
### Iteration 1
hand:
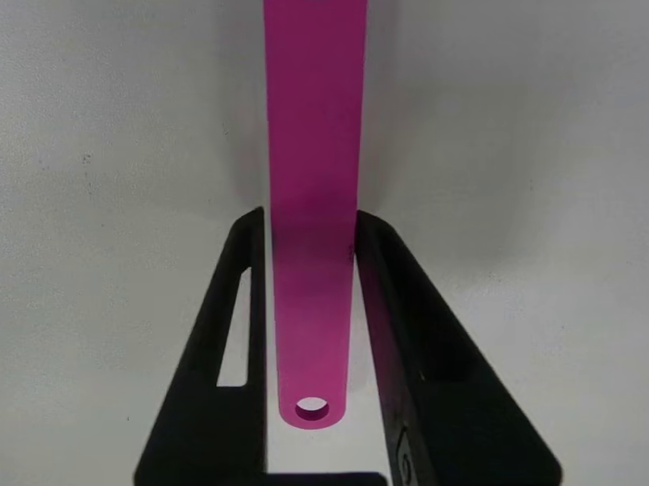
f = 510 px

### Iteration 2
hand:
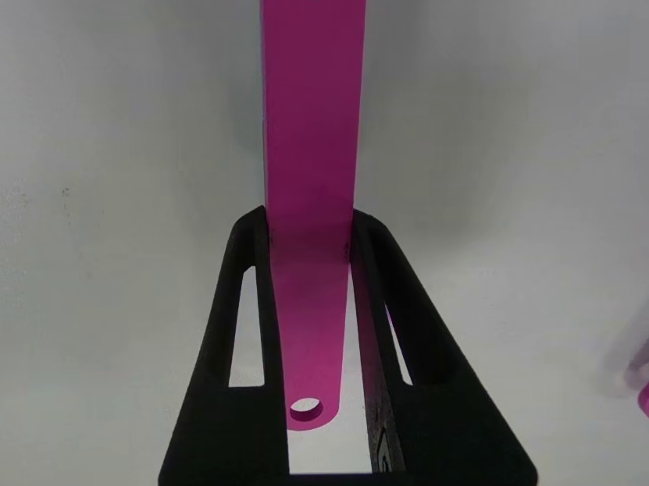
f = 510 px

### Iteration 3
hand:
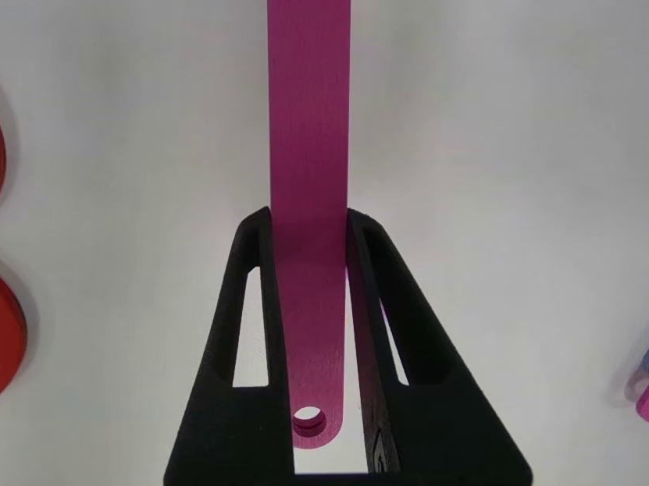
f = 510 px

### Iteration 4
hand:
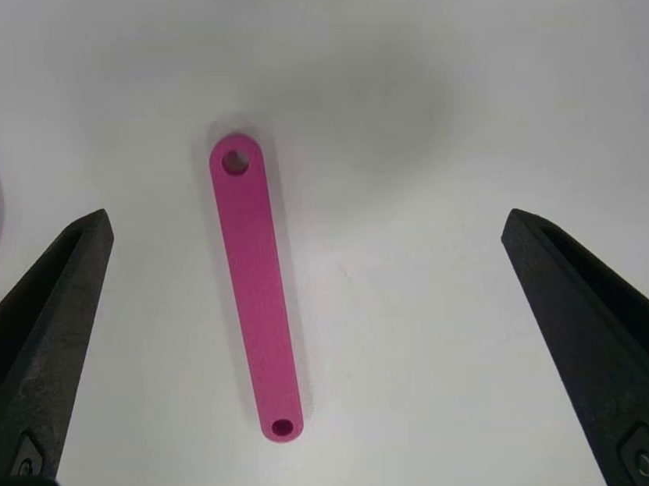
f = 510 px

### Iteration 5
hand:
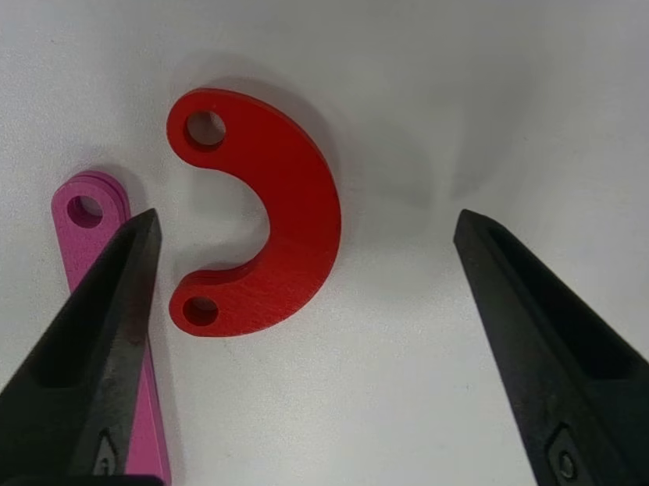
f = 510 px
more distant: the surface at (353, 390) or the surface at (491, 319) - The surface at (353, 390)
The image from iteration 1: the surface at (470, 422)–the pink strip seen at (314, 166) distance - 57 mm
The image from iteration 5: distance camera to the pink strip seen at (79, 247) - 128 mm
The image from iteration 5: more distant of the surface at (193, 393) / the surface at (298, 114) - The surface at (193, 393)
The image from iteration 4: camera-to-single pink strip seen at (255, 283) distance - 185 mm
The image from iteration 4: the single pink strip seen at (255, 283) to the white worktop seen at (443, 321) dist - 78 mm
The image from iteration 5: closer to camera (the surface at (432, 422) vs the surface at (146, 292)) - The surface at (146, 292)
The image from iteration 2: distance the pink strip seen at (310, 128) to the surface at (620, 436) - 171 mm
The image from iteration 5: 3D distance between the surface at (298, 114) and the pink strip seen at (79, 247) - 68 mm
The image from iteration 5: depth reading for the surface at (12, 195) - 126 mm
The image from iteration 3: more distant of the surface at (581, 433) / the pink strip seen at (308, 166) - The surface at (581, 433)
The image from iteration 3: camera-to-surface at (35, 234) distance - 175 mm
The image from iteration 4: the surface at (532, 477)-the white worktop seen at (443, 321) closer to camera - The white worktop seen at (443, 321)
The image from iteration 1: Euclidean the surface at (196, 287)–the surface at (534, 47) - 100 mm
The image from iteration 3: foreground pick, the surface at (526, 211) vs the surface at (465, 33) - The surface at (465, 33)
